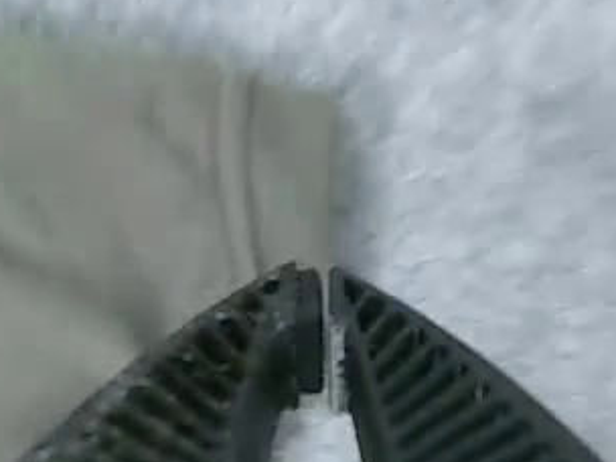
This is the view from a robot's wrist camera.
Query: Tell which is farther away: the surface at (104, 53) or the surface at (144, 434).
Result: Of the two, the surface at (104, 53) and the surface at (144, 434), the farther is the surface at (104, 53).
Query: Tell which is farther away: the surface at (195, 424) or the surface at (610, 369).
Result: Of the two, the surface at (195, 424) and the surface at (610, 369), the farther is the surface at (610, 369).
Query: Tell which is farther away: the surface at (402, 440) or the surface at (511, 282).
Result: Of the two, the surface at (402, 440) and the surface at (511, 282), the farther is the surface at (511, 282).
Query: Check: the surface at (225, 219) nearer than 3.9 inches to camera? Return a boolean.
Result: False
